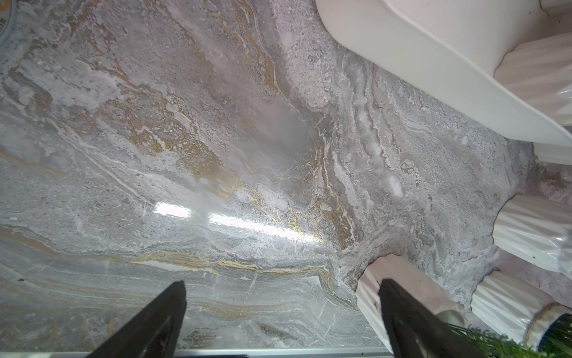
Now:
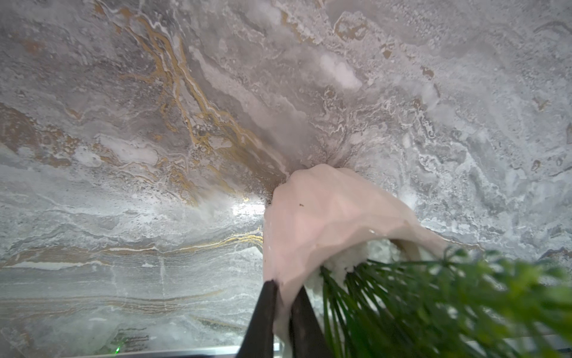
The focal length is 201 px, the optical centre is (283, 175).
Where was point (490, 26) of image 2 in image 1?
[457, 185]
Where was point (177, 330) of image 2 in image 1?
[240, 332]
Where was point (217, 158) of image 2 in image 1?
[320, 215]
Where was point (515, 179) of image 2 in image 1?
[449, 260]
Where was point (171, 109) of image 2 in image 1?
[308, 181]
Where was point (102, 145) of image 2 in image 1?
[257, 190]
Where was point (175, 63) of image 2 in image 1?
[322, 157]
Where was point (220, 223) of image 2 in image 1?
[304, 256]
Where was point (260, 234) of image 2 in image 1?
[323, 268]
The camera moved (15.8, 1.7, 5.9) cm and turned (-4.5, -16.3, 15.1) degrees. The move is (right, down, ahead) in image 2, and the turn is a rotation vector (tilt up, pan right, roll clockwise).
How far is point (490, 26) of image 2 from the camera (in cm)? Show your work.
Same point in image 1: (457, 185)
Lens distortion: small, but non-square pixels can throw off triangulation
Depth by eye ~ 13.7 cm
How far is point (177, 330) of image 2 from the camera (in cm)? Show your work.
Same point in image 1: (240, 332)
Lens distortion: small, but non-square pixels can throw off triangulation
Depth by eye ~ 18.4 cm
